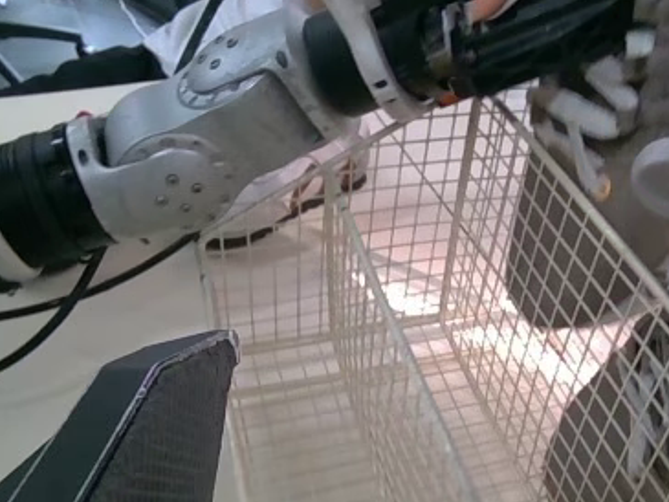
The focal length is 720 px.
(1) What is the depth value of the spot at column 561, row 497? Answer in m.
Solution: 0.304 m
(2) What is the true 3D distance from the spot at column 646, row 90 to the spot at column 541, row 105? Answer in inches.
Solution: 1.8 in
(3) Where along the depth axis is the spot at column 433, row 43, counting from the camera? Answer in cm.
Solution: 27.2 cm
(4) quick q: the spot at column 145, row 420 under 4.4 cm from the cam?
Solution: No
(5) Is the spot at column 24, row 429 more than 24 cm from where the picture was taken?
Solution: Yes
